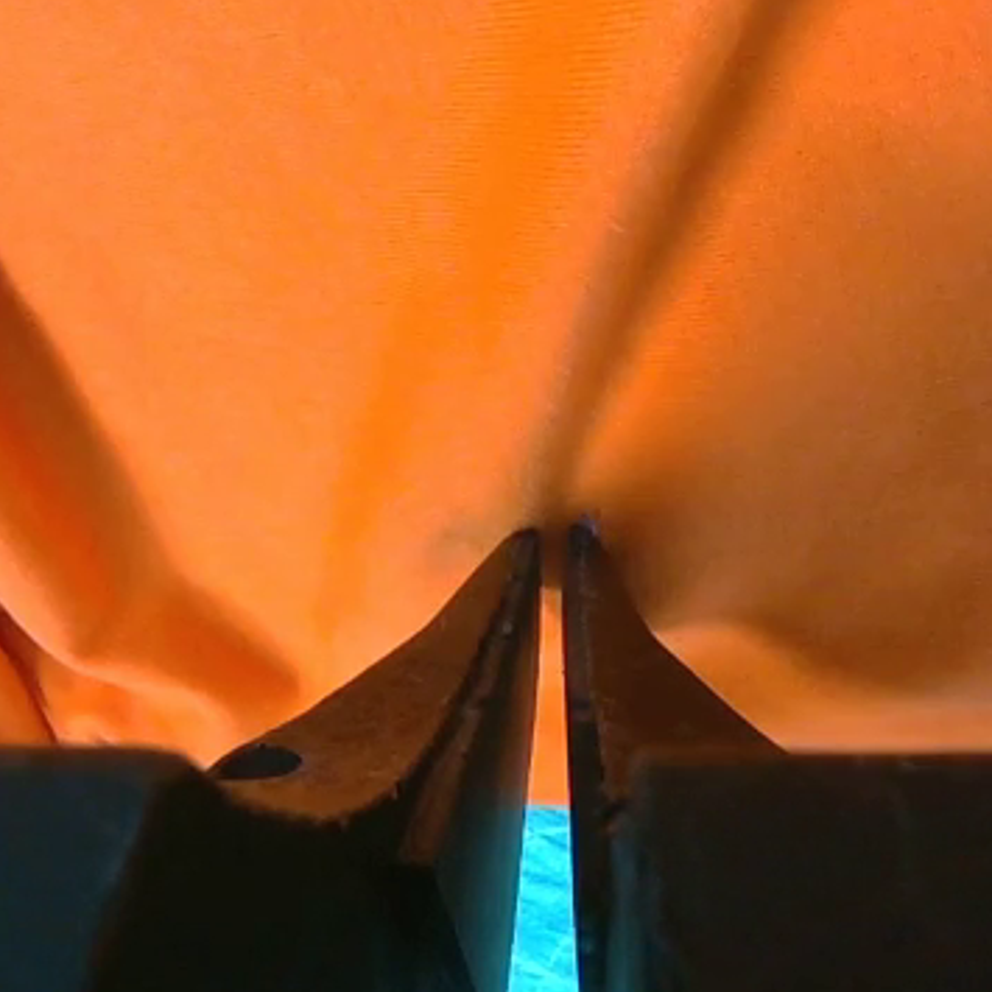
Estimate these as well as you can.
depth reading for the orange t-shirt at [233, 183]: 12.2 cm
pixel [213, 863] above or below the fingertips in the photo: below
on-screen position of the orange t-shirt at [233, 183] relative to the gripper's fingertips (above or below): above
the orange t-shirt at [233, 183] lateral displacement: 3.5 cm left
